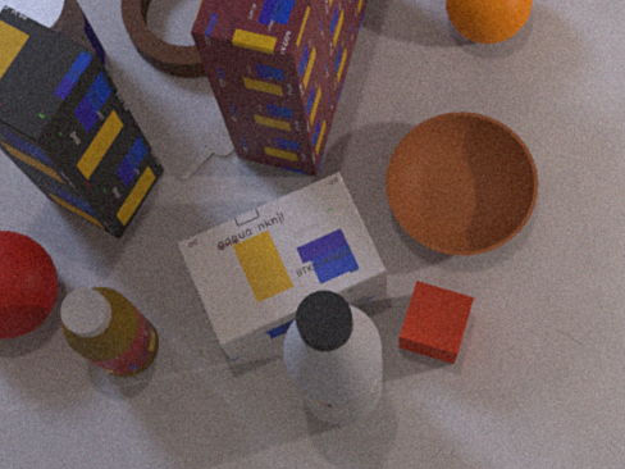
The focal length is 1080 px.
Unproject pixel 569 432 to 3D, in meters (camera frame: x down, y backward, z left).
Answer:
(0.142, -0.766, -0.184)

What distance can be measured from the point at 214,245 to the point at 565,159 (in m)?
0.279

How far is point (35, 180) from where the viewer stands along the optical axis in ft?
2.572

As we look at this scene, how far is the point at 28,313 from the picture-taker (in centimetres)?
76.3

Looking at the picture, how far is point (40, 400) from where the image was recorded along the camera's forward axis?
0.798 m

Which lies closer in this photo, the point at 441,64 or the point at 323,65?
the point at 323,65

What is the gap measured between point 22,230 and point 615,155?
0.459 metres

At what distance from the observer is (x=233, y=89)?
0.707m

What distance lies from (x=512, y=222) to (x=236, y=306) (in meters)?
0.216

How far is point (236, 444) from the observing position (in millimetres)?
779

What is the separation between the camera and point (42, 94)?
2.105ft

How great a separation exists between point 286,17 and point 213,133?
0.726ft

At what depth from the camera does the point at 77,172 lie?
2.308 feet

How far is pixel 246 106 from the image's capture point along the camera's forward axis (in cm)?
73.2

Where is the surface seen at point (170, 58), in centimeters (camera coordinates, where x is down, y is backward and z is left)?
(-13.6, -84.4, 11.0)
